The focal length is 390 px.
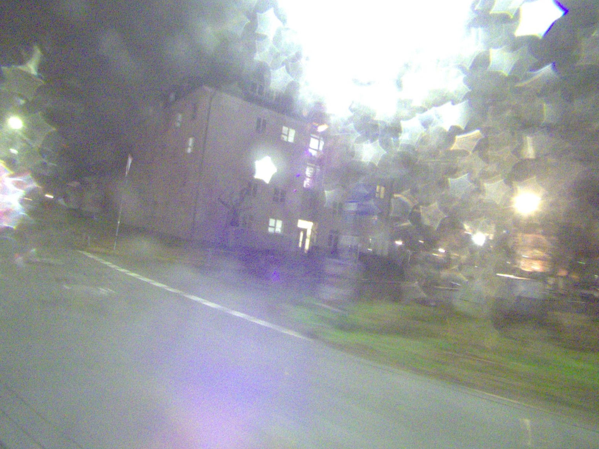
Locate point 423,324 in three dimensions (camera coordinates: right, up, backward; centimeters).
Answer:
(260, -204, -821)

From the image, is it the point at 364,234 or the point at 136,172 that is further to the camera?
the point at 136,172

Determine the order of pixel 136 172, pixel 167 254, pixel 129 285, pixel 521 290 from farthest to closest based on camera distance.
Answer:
pixel 136 172 > pixel 167 254 > pixel 521 290 > pixel 129 285

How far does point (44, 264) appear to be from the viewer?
9035 mm

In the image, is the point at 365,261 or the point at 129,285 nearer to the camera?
the point at 129,285

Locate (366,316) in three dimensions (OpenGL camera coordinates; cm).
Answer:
(147, -196, -855)

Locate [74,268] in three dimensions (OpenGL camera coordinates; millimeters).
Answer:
(-5574, -1058, -9231)

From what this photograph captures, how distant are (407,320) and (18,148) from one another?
117 feet

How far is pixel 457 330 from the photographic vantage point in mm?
7724

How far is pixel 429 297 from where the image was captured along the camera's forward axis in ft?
58.8

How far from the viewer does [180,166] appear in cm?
3331

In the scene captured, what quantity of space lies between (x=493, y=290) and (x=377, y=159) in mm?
3765

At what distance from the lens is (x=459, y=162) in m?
9.10

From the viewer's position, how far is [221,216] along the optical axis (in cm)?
3127

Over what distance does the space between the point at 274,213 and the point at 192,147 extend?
886cm

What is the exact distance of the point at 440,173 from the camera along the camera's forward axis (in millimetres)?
9872

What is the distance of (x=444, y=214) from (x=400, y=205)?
73.4 meters

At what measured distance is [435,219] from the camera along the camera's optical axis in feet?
251

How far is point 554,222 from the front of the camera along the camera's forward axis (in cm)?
6391

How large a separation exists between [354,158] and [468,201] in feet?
230

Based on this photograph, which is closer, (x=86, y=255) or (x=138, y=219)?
(x=86, y=255)

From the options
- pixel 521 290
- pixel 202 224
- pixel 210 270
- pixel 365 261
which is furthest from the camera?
pixel 202 224

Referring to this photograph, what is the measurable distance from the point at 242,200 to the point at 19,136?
867 inches
